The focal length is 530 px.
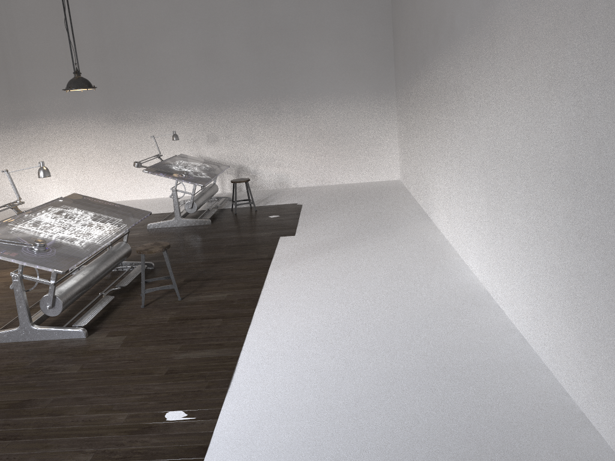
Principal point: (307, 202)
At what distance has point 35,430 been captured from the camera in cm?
314

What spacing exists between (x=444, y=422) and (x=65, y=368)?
8.79 feet

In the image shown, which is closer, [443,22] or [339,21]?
[443,22]

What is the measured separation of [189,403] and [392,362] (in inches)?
52.7

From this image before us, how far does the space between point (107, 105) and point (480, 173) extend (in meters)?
8.05

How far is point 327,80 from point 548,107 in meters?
7.30

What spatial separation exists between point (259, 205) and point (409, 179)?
2.59 meters

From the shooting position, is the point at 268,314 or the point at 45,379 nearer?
the point at 45,379

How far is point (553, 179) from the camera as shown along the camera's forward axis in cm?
304

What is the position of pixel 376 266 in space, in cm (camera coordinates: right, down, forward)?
(71, 66, 547)

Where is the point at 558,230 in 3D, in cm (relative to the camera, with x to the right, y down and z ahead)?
(143, 16, 302)

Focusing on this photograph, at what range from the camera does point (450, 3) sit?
17.0ft

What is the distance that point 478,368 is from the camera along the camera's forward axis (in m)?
3.40

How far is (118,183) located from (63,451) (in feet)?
27.2

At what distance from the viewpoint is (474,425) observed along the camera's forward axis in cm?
284

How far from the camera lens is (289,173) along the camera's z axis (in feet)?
34.3

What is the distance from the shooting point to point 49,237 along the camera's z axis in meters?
4.66

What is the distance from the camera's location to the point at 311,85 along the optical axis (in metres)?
10.1

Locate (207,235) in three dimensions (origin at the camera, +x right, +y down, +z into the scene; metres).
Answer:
(-1.38, 0.45, 7.37)

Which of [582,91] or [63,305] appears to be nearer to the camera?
[582,91]

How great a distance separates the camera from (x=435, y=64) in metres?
6.12

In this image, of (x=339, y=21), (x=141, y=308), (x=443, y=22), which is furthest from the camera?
(x=339, y=21)

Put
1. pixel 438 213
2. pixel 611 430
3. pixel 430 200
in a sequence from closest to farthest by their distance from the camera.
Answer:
pixel 611 430
pixel 438 213
pixel 430 200
